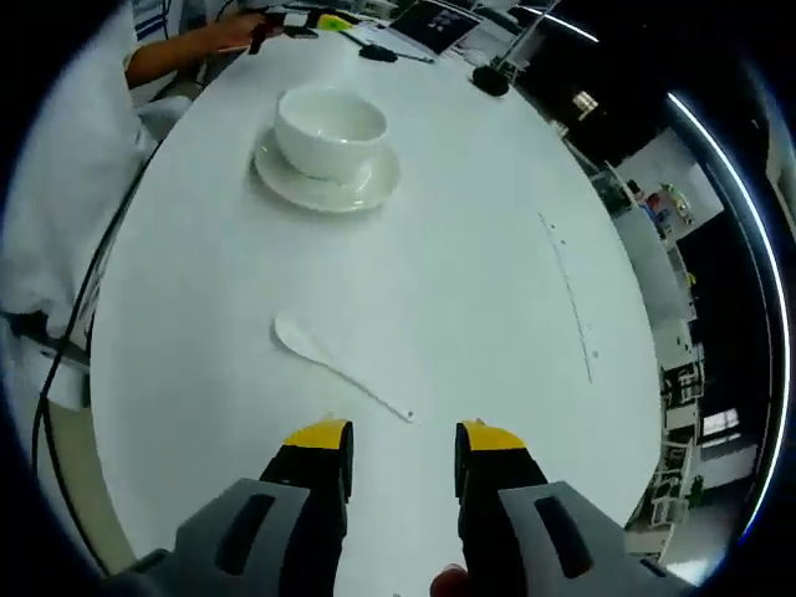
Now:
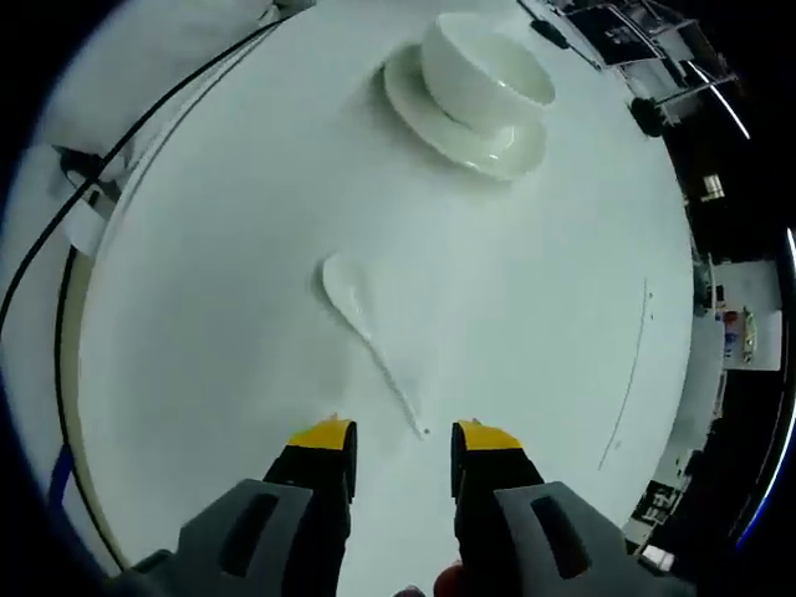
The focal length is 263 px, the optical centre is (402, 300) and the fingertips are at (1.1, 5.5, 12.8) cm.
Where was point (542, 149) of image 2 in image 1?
[398, 166]
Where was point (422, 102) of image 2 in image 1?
[292, 175]
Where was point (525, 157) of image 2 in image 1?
[386, 179]
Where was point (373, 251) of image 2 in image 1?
[305, 301]
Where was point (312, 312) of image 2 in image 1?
[278, 361]
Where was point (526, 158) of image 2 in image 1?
[388, 179]
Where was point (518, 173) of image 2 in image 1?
[386, 193]
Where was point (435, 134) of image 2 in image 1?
[311, 197]
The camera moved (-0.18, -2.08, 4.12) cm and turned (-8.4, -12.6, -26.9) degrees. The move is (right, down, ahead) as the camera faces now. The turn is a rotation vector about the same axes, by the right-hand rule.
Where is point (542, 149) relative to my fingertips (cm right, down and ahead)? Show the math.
Match in image 1: (398, 166)
Lens distortion: too large to triangulate
Depth ≈ 17.9 cm
Right of the camera ≈ 12.3 cm
Down from the camera ≈ -13.2 cm
Offset = (right, down, depth) - fingertips = (12.3, -13.2, 17.9) - (1.1, 5.5, 12.8) = (11.2, -18.7, 5.1) cm
Would closing now pinch that exact spot? no
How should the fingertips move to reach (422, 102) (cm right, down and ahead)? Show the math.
Match in image 1: (292, 175)
Lens distortion: too large to triangulate
Depth ≈ 14.8 cm
Right of the camera ≈ 1.4 cm
Down from the camera ≈ -14.1 cm
Offset = (right, down, depth) - fingertips = (1.4, -14.1, 14.8) - (1.1, 5.5, 12.8) = (0.3, -19.6, 2.0) cm
Would closing now pinch that exact spot? no
